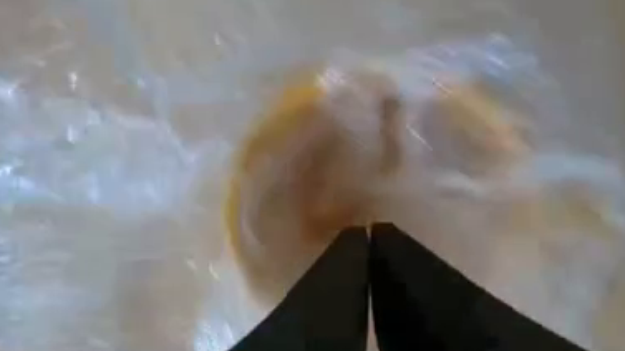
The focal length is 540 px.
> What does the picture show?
A blurry close-up shows dark gripper fingertips over shiny, clear plastic-like wrapping with a yellowish curved edge and brownish patches.
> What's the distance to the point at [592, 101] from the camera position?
Roughly 23.4 cm.
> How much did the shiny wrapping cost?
I can't tell its price from the photo.
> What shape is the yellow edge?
It is curved, like an arc.
